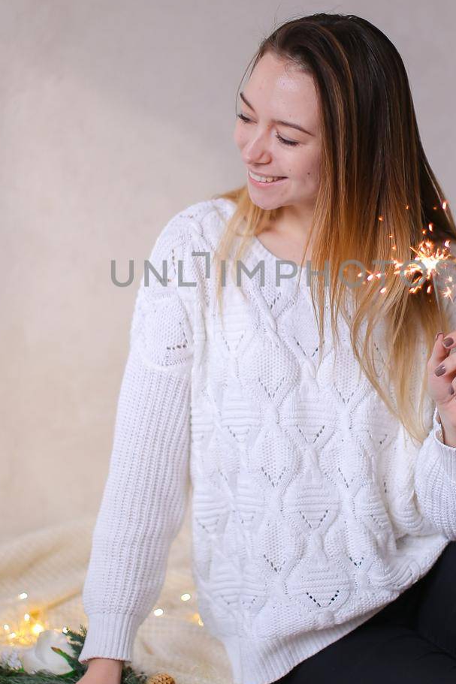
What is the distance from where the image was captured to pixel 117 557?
1403mm

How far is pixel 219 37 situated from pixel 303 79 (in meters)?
1.01

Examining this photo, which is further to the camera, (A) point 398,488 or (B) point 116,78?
(B) point 116,78

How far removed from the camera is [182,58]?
228 centimetres

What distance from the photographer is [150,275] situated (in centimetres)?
147

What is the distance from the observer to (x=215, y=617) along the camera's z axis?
5.05 ft

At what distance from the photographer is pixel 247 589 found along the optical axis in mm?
1461

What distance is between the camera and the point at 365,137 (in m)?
1.38

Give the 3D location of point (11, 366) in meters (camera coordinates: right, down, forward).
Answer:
(-0.44, 0.05, 2.25)

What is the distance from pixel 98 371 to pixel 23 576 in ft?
1.52

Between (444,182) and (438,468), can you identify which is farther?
(444,182)

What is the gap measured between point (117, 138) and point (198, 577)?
104cm

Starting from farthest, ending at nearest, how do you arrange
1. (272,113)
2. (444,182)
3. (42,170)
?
(444,182), (42,170), (272,113)

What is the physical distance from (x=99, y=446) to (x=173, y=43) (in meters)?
0.87

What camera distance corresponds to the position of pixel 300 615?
1403 millimetres

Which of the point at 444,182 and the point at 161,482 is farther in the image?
the point at 444,182

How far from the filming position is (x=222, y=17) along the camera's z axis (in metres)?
2.29

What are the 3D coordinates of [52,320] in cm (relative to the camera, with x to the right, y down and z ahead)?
(-36, -4, 228)

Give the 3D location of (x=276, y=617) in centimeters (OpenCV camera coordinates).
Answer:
(6, 35, 142)

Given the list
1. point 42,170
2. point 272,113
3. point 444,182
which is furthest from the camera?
point 444,182

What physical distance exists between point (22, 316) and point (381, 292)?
1.03 meters

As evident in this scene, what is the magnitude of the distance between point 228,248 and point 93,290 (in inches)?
35.1

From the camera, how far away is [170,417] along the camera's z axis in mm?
1448
